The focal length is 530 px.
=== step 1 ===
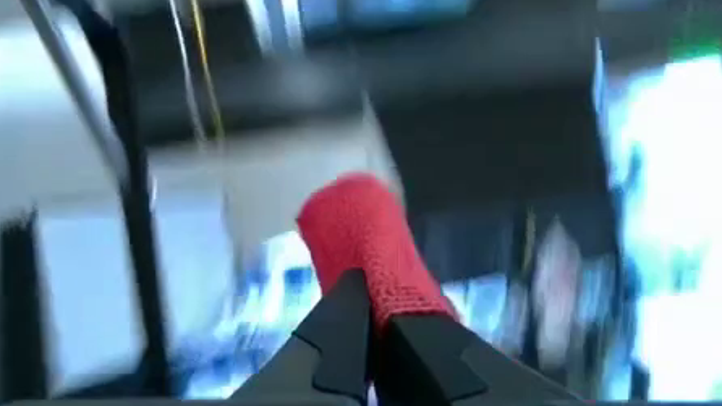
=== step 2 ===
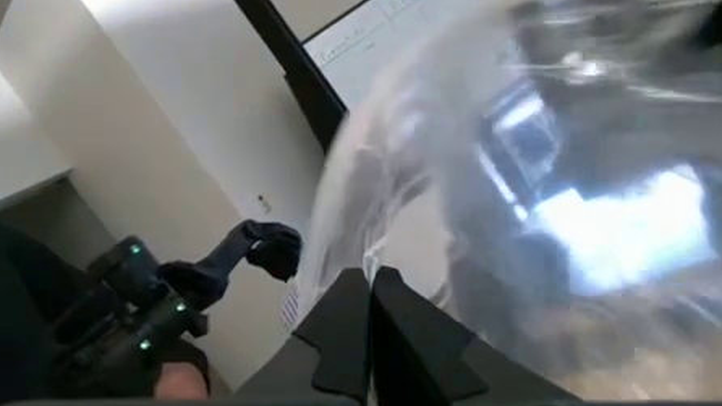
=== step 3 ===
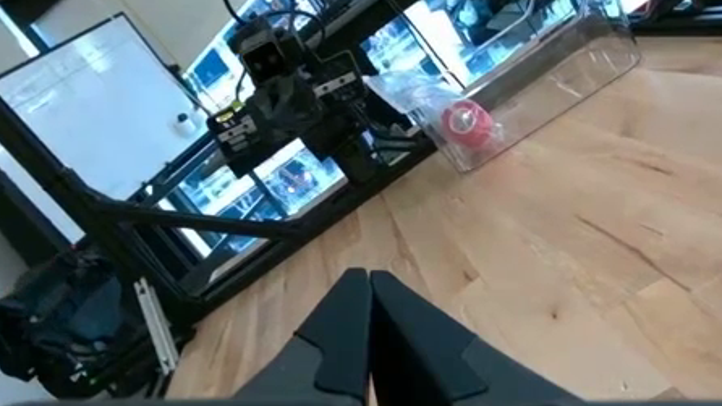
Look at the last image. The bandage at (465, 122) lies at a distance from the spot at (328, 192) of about 0.30 m.
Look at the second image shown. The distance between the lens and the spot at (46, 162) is 3.28 m.
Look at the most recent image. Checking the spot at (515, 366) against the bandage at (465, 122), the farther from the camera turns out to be the bandage at (465, 122).
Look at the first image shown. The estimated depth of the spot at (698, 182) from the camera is 3.56 m.
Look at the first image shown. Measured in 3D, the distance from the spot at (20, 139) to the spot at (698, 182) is 4.51 m.
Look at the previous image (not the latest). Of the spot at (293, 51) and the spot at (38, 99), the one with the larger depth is the spot at (38, 99).
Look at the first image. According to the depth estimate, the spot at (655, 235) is 3.56 m from the camera.
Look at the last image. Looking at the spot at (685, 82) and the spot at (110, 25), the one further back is the spot at (110, 25).
